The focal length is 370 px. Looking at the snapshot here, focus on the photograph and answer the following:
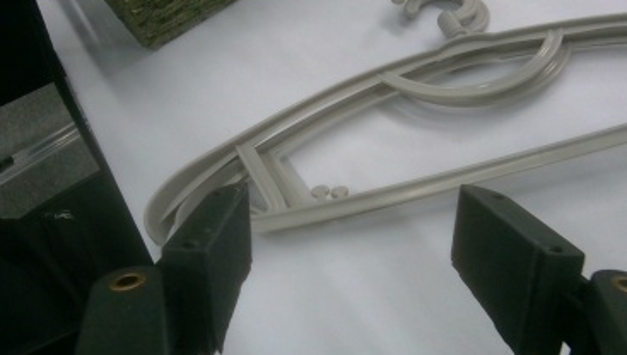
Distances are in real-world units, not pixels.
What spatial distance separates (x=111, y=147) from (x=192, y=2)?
5.84 inches

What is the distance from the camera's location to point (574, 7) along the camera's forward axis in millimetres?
274

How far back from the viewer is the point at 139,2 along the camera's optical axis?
1.005 feet

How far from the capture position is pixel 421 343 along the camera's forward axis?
176mm

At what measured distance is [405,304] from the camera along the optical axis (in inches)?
7.33

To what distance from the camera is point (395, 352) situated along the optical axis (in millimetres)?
176

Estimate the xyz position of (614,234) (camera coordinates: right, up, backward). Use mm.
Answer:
(153, -29, -184)

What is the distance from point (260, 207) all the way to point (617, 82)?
9.40 inches

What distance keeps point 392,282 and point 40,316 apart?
0.26 m

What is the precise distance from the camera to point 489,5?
0.29 meters

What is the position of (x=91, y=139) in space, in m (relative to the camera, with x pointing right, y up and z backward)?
(-0.182, 0.031, -0.306)

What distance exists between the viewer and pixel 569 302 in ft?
0.22

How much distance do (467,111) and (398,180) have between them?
0.07 metres

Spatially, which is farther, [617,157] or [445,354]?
[617,157]

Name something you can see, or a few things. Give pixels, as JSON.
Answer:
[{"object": "flat hanger", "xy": [436, 72]}]

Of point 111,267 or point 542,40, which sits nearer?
point 542,40

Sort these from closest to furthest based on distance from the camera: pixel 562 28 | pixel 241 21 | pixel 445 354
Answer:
pixel 445 354 < pixel 562 28 < pixel 241 21

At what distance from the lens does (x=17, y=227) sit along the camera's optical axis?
33.2 centimetres
